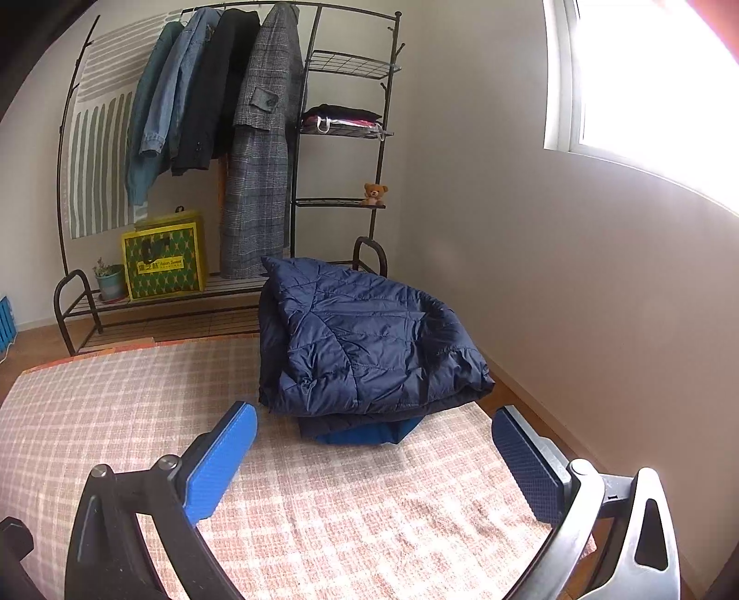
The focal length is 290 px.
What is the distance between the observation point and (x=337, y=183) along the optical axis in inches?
56.26

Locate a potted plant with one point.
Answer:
[110, 279]

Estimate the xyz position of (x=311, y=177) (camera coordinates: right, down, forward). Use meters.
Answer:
(-0.318, -0.764, 1.366)

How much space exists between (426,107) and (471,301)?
3.709 ft

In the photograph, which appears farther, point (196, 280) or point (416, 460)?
point (196, 280)

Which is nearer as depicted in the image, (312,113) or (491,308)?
(312,113)

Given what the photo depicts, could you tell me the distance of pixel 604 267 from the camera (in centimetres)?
61.2

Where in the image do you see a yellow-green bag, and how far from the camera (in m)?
(163, 261), 0.804 m

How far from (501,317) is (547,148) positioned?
68.6 cm

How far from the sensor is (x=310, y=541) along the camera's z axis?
9.35 inches

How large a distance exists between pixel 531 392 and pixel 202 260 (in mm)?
1330

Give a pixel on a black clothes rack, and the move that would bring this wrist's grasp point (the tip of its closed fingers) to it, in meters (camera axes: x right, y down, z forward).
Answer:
(295, 138), offset (-0.286, -0.718, 0.752)

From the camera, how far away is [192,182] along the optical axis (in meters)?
0.952

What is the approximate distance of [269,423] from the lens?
382 mm

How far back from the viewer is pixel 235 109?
568 millimetres

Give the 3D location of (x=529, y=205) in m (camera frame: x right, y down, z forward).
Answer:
(0.566, -0.413, 0.845)

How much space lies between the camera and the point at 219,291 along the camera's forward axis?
3.190ft

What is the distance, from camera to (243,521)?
9.46 inches

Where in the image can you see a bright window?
[647, 92]

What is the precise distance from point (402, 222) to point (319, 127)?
0.974m

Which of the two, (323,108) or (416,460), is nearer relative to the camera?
(416,460)
